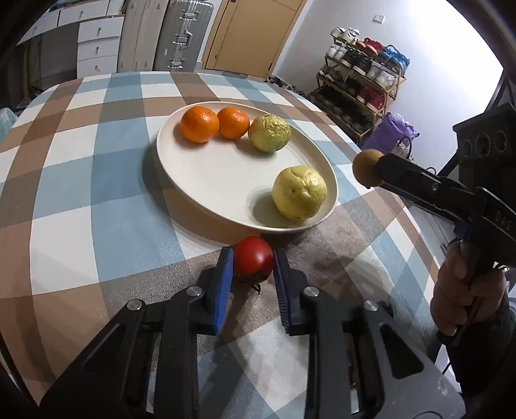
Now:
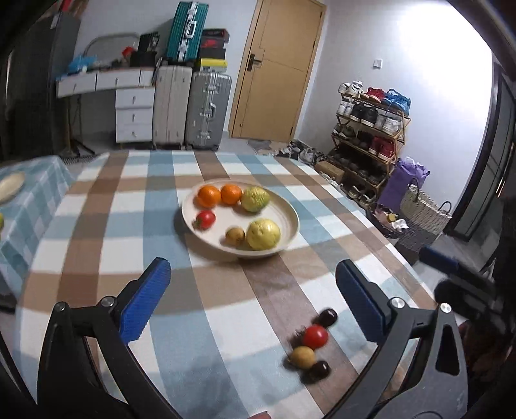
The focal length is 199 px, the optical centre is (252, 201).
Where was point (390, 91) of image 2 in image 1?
[389, 47]
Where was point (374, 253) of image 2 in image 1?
[397, 217]
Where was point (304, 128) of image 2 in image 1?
[285, 65]
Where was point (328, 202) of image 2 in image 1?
[342, 146]
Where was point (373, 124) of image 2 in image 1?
[365, 73]
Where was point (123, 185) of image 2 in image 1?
[68, 120]
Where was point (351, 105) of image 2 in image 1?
[343, 49]
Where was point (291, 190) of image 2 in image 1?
[300, 126]
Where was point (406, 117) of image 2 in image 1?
[402, 75]
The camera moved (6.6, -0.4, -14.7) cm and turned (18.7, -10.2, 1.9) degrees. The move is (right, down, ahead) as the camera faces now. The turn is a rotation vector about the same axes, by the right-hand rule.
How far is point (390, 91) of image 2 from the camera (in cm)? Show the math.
Same point in image 1: (389, 47)
Lens distortion: too large to triangulate
Depth by eye ≈ 135.4 cm
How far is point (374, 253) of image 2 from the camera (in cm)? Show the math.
Same point in image 1: (397, 217)
Lens distortion: too large to triangulate
Depth by eye ≈ 39.1 cm
